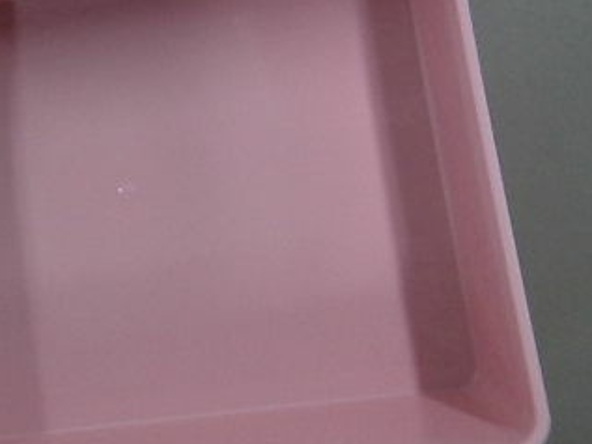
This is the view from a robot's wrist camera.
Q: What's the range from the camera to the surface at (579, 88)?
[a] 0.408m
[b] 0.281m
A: [a] 0.408m
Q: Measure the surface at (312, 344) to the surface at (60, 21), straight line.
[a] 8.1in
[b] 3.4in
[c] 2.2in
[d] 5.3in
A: [a] 8.1in
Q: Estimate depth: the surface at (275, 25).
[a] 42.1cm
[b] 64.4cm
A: [a] 42.1cm
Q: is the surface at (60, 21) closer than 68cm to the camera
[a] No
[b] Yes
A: [b] Yes
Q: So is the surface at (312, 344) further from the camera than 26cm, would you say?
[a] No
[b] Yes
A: [b] Yes
